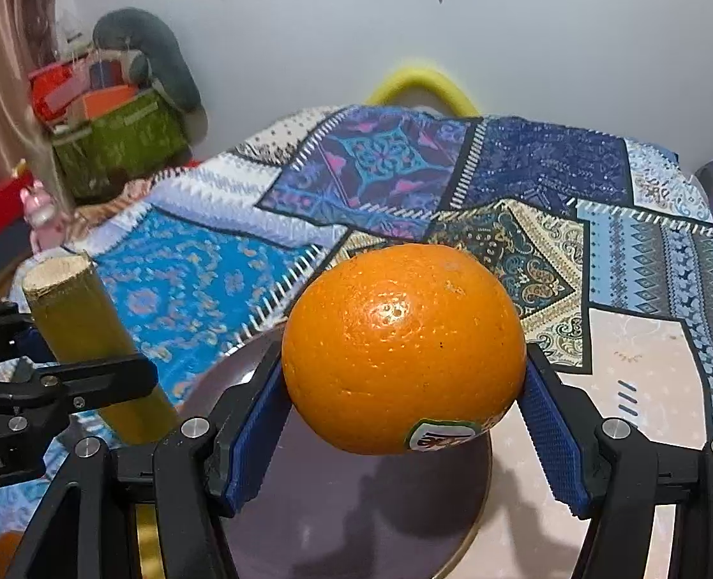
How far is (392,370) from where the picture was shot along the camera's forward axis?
86mm

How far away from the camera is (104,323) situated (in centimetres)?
15.0

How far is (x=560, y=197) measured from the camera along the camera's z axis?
1.181 ft

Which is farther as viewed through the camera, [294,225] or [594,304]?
[294,225]

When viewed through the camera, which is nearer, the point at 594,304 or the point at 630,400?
the point at 630,400

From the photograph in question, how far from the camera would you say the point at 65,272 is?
0.441 ft

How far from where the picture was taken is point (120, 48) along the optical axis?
1117mm

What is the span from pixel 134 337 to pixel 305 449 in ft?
0.614

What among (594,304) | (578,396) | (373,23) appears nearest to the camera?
(578,396)

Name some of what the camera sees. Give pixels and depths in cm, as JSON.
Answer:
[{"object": "large orange", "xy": [405, 348], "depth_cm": 8.6}, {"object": "plate", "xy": [350, 546], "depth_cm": 17.6}]

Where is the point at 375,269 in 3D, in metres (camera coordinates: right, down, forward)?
(0.005, -0.005, 0.098)

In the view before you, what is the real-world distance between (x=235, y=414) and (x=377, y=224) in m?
0.335

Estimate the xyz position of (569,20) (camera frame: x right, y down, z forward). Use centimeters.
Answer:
(59.3, -76.6, 81.6)

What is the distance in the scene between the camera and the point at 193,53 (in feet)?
4.098

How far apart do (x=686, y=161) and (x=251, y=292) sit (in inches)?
55.25

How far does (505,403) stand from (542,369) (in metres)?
0.013

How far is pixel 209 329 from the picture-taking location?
0.296m

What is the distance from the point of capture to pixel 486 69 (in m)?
1.018
